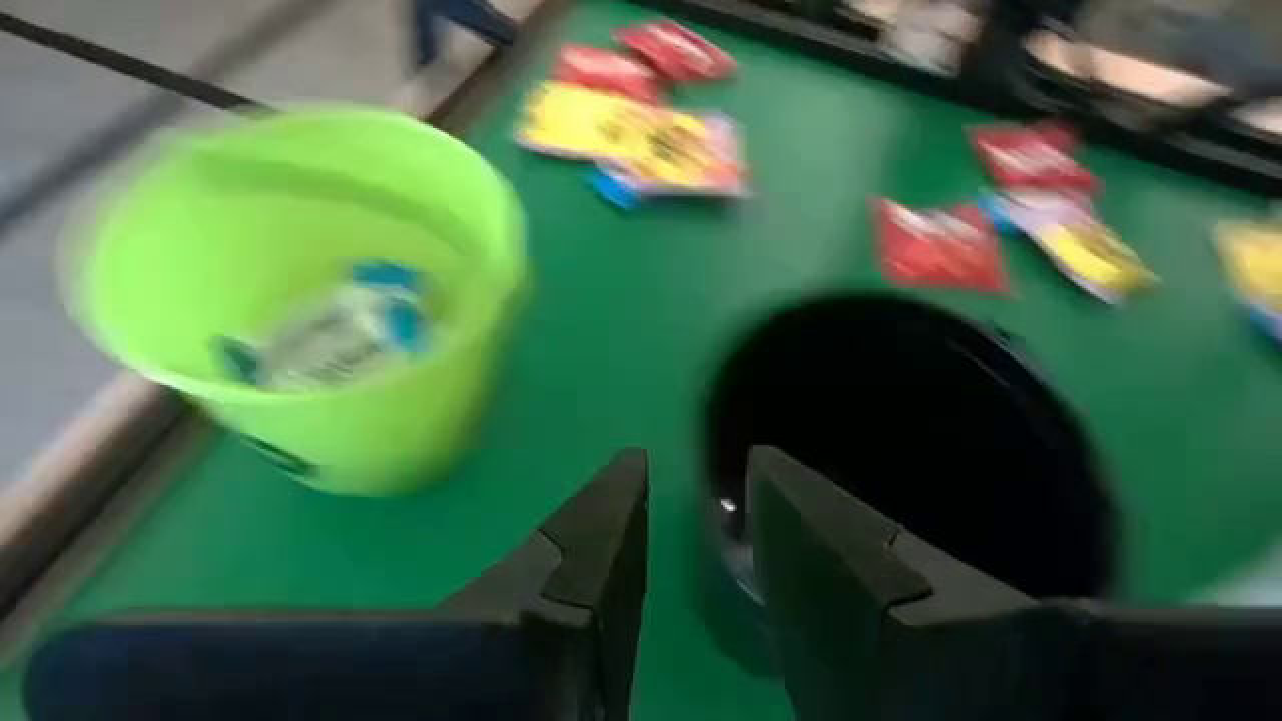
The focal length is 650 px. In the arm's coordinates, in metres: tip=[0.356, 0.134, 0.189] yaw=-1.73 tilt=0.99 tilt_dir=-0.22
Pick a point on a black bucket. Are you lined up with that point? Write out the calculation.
Black bucket: at (912, 461)
Spot straight below the gripper: (629, 695)
Offset right in the picture ~ 0.124 m
Offset up in the picture ~ 0.090 m
Picture right, in the arm's axes = (cos(yaw), sin(yaw)) = (cos(-1.73), sin(-1.73)) = (-0.159, -0.987)
Picture up, in the arm's axes = (-sin(yaw), cos(yaw)) = (0.987, -0.159)
Move = offset right * picture right + offset up * picture up = 0.124 * (-0.159, -0.987) + 0.090 * (0.987, -0.159) = (0.069, -0.137) m
Goal = tip + move = (0.356, 0.134) + (0.069, -0.137) = (0.425, -0.003) m
Length of the move = sqrt(0.069**2 + (-0.137)**2) = 0.153 m
Lined up (within 0.02 m)? 0.153 >= 0.02, so no
